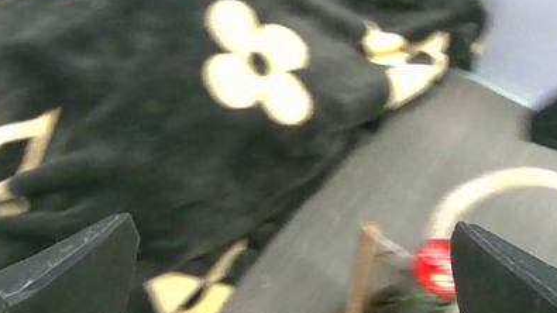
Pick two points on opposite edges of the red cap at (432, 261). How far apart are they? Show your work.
Actual span ≈ 2.4 cm
Opposite edges: (430, 239), (436, 295)
Span in the image = √((436 − 430)² + (295 − 239)²) = 56 px
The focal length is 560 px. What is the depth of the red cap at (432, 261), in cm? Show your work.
Distance = focal length × actual span / span in the image = 560 × 2.4 / 56 = 24.0 cm
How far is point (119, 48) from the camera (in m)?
0.44
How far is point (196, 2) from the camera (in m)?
0.45
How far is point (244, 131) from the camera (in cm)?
42.6
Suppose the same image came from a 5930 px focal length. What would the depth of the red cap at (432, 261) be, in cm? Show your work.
Distance = focal length × actual span / span in the image = 5930 × 2.4 / 56 = 254.1 cm
